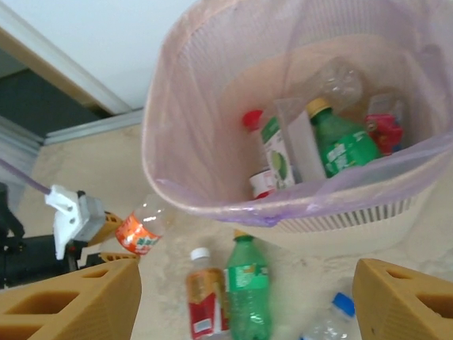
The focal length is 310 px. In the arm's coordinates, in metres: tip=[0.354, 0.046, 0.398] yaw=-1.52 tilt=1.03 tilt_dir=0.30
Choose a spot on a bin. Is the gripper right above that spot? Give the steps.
Bin: pixel (263, 32)
Going straight down, the gripper lands at: (357, 321)
Offset right in the image ~ -0.037 m
Offset up in the image ~ 0.288 m
Image right, in the arm's axes = (cos(yaw), sin(yaw)) = (cos(-1.52), sin(-1.52)) = (0.051, -0.999)
Image up, in the arm's axes = (-sin(yaw), cos(yaw)) = (0.999, 0.051)
Move = offset right * image right + offset up * image up = -0.037 * (0.051, -0.999) + 0.288 * (0.999, 0.051) = (0.286, 0.052) m
New position = tip + move = (0.354, 0.046) + (0.286, 0.052) = (0.640, 0.098) m
Distance to move = sqrt(0.286**2 + 0.052**2) = 0.291 m
Lined up (within 0.02 m)? 0.291 >= 0.02, so no
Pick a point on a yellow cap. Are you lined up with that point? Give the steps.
Yellow cap: pixel (319, 103)
Going straight down, the gripper lands at: (357, 321)
Offset right in the image ~ 0.008 m (measured in the arm's xy plane; from this camera angle, the point appears left of the landing spot)
Offset up in the image ~ 0.219 m
Image right, in the arm's axes = (cos(yaw), sin(yaw)) = (cos(-1.52), sin(-1.52)) = (0.051, -0.999)
Image up, in the arm's axes = (-sin(yaw), cos(yaw)) = (0.999, 0.051)
Move = offset right * image right + offset up * image up = 0.008 * (0.051, -0.999) + 0.219 * (0.999, 0.051) = (0.219, 0.003) m
New position = tip + move = (0.354, 0.046) + (0.219, 0.003) = (0.573, 0.049) m
Distance to move = sqrt(0.219**2 + 0.003**2) = 0.219 m
Lined up (within 0.02 m)? 0.219 >= 0.02, so no
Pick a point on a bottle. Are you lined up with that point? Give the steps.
Bottle: pixel (247, 279)
Going straight down, the gripper lands at: (357, 321)
Offset right in the image ~ -0.132 m
Offset up in the image ~ 0.051 m
Image right, in the arm's axes = (cos(yaw), sin(yaw)) = (cos(-1.52), sin(-1.52)) = (0.051, -0.999)
Image up, in the arm's axes = (-sin(yaw), cos(yaw)) = (0.999, 0.051)
Move = offset right * image right + offset up * image up = -0.132 * (0.051, -0.999) + 0.051 * (0.999, 0.051) = (0.044, 0.134) m
New position = tip + move = (0.354, 0.046) + (0.044, 0.134) = (0.398, 0.180) m
Distance to move = sqrt(0.044**2 + 0.134**2) = 0.141 m
Lined up (within 0.02 m)? 0.141 >= 0.02, so no
